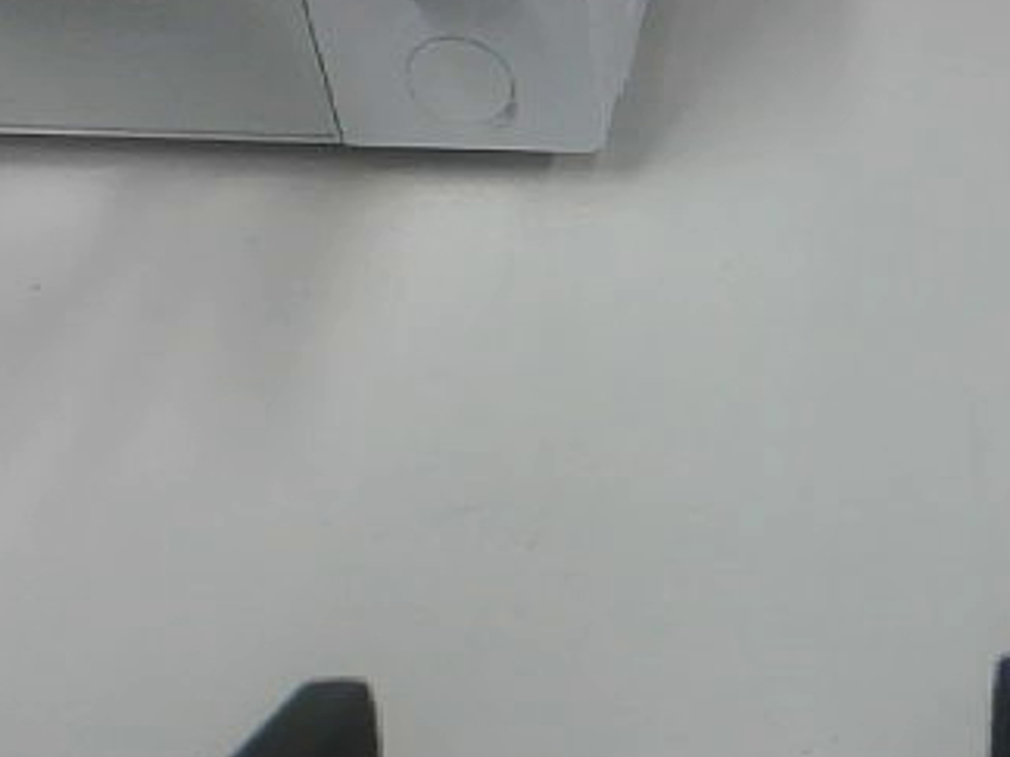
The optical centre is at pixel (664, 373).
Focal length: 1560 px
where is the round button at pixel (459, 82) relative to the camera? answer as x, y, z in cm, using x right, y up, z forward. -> (-6.5, 9.2, 49.7)
